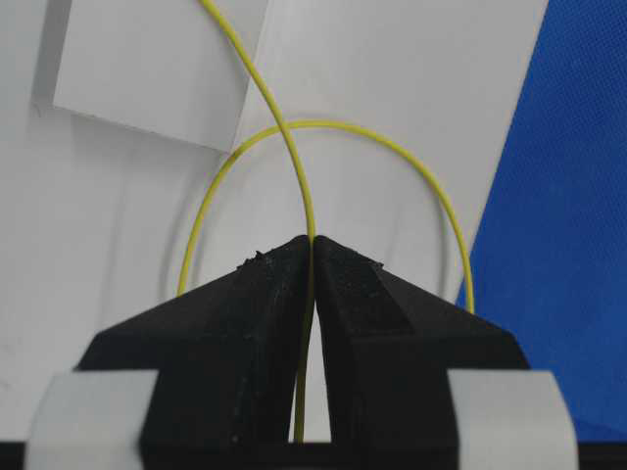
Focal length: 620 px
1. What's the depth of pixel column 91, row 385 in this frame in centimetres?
roughly 7.0 centimeters
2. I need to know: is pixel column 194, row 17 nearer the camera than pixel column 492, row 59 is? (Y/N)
Y
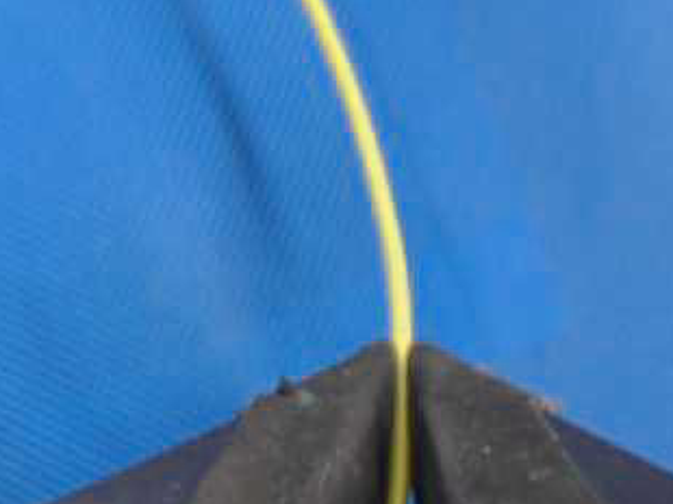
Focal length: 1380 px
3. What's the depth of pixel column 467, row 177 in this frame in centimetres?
roughly 20.6 centimeters
